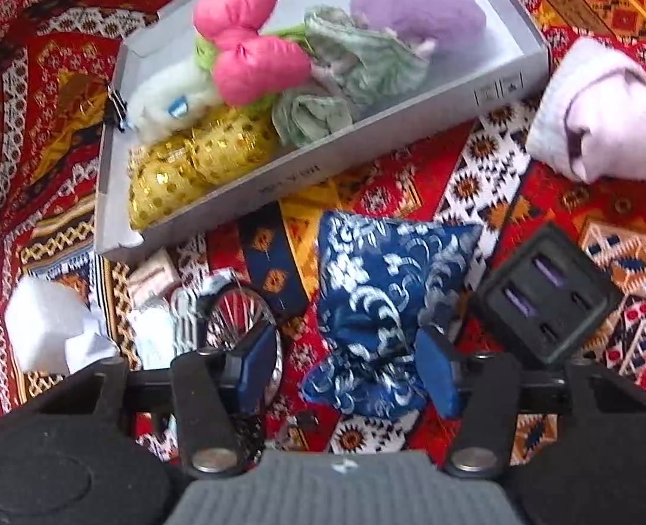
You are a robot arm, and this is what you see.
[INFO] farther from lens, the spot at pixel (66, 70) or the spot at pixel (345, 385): The spot at pixel (66, 70)
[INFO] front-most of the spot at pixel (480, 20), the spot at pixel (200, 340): The spot at pixel (200, 340)
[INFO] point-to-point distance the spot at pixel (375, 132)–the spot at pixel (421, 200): 41 mm
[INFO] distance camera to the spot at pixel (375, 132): 211 mm
